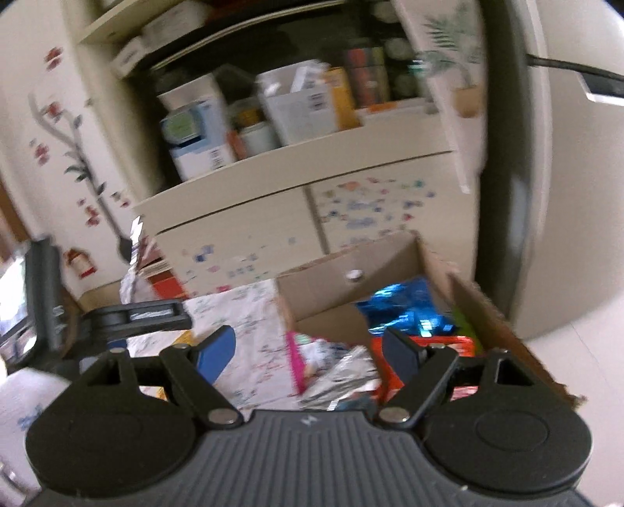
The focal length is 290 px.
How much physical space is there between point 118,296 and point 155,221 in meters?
0.961

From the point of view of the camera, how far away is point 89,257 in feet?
3.282

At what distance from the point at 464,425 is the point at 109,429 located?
7.6 centimetres

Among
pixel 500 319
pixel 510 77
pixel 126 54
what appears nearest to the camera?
pixel 500 319

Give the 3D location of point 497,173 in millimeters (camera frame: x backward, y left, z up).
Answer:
(-426, -342, 161)

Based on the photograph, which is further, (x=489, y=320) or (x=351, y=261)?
(x=351, y=261)

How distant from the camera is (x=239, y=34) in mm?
326

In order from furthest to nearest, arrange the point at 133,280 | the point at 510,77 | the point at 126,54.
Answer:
1. the point at 133,280
2. the point at 126,54
3. the point at 510,77

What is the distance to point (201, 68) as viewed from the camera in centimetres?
35.8

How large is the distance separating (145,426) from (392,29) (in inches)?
19.84

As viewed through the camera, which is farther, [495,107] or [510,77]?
[495,107]

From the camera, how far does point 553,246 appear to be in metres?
0.346

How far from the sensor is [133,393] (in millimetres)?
57

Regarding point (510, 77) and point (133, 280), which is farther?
point (133, 280)

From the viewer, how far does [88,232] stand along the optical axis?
93.5 centimetres

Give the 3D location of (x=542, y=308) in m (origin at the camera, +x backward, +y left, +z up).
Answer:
(-0.435, -0.467, -0.091)

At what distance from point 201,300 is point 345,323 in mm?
266

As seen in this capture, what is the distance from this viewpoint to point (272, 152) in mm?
365

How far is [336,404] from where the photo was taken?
8.08 inches

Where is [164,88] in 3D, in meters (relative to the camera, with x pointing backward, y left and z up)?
(-0.361, 0.228, 0.277)

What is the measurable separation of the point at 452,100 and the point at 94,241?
126.2 centimetres

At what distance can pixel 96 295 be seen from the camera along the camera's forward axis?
1.106 m

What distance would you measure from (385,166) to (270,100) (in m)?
0.177
